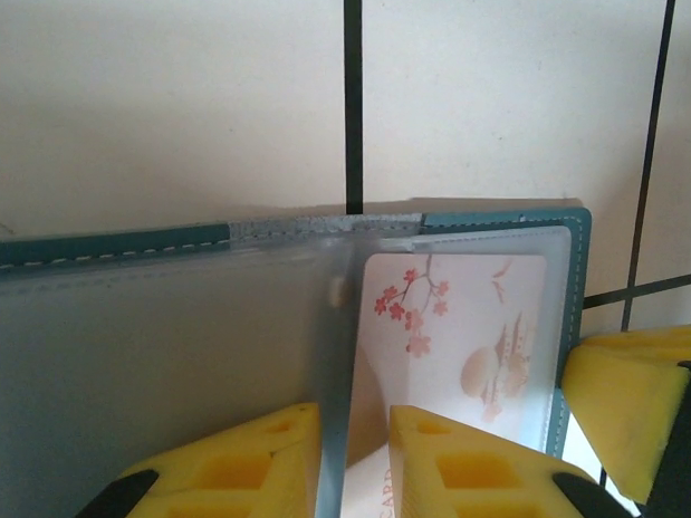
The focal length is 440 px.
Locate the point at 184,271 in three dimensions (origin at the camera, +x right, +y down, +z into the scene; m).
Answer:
(-0.029, 0.002, 0.080)

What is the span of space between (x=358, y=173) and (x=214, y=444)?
5.8 centimetres

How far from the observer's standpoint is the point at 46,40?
6.6 cm

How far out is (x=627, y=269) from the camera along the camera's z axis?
0.139 m

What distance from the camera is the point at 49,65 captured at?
0.217 ft

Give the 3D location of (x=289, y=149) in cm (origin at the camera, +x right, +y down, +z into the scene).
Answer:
(-1.1, -2.1, 8.5)

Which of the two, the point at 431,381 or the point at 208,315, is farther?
the point at 431,381

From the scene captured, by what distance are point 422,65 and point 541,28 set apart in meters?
0.036

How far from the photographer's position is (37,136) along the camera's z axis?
6.7 cm

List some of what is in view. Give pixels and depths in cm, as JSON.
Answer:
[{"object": "pale credit card", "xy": [461, 331], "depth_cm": 10.9}]

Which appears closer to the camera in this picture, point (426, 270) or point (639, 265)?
point (426, 270)

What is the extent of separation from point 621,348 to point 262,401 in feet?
0.310

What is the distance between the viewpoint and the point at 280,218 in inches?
3.40

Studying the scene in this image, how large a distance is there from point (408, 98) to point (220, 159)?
0.136ft

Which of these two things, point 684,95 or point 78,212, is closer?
point 78,212

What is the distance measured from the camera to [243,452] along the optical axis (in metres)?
0.070

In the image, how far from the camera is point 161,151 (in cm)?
7.5

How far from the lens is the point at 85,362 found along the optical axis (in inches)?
2.97
